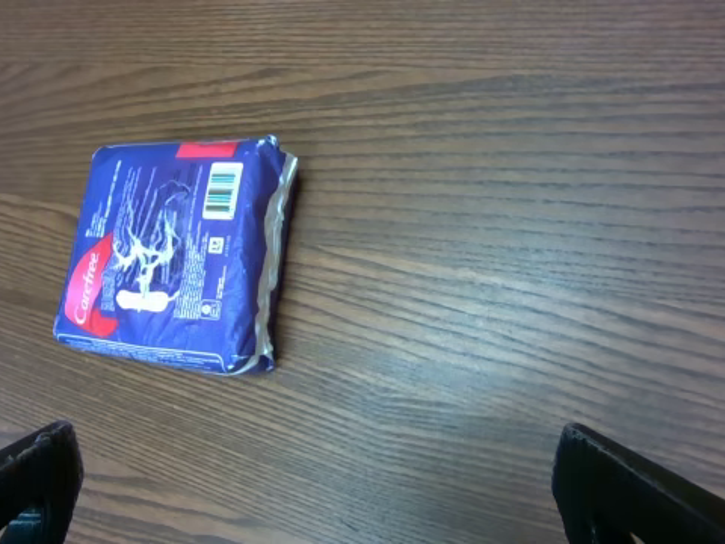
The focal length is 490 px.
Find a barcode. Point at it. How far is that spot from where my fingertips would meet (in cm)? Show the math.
Where the fingertips would meet: at (313, 449), depth ~ 9.5 cm
Barcode: at (225, 171), depth ~ 26.7 cm
Forward = object depth - fingertip depth = 26.7 - 9.5 = 17.2 cm
Right of the fingertips ~ -4.8 cm
Down from the fingertips ~ -8.8 cm
Total distance = sqrt(forward**2 + right**2 + down**2) = sqrt(17.2**2 + (-4.8)**2 + (-8.8)**2) = 19.9 cm
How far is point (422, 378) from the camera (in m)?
0.267
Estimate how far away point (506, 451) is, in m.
0.246
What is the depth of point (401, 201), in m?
0.292
